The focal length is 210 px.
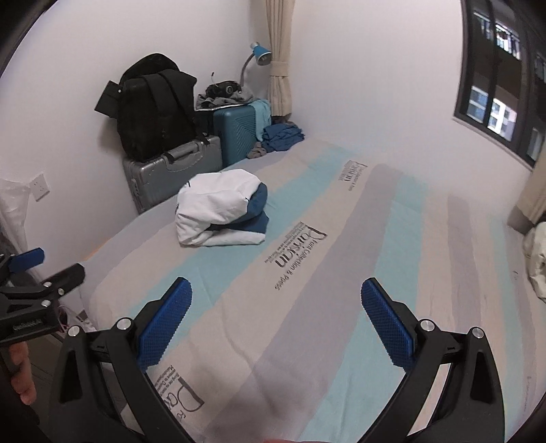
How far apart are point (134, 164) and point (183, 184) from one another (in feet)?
0.725

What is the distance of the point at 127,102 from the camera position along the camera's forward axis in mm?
527

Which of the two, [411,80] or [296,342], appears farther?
[411,80]

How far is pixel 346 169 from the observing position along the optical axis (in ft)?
2.914

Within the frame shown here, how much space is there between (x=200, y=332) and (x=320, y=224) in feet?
1.444

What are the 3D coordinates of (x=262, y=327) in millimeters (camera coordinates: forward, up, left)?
(358, -201, 25)

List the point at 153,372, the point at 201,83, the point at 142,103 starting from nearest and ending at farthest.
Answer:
the point at 153,372 → the point at 142,103 → the point at 201,83

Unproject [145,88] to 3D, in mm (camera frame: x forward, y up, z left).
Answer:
(541, 476, 469)

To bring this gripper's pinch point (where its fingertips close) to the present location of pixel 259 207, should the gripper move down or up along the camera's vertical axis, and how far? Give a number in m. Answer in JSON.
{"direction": "up", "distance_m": 0.071}

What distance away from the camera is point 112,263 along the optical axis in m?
0.421

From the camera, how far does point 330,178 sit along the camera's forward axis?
2.758 feet

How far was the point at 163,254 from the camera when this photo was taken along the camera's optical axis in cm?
46.9

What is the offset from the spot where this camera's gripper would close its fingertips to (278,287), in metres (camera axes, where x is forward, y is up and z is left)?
(0.307, -0.107, -0.005)

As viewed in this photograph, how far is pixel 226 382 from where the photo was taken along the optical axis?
0.265 m

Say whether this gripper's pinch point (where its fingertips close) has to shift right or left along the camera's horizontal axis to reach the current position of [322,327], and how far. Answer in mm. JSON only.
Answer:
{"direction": "right", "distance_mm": 90}

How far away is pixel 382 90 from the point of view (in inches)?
31.08

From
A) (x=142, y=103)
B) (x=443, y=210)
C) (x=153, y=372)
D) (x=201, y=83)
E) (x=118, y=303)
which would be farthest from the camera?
(x=201, y=83)

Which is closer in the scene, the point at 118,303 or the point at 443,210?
the point at 118,303

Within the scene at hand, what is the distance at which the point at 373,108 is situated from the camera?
86.3cm

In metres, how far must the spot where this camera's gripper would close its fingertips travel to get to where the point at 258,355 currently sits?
0.271

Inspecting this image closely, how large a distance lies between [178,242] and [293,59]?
110.5 cm

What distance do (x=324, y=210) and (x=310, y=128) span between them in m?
0.661

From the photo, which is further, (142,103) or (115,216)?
(115,216)

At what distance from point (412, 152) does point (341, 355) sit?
0.980 m

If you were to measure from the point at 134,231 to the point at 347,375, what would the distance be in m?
0.638

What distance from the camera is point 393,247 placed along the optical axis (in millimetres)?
552

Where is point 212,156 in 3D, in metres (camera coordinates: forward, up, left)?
(0.861, 0.278, 0.275)
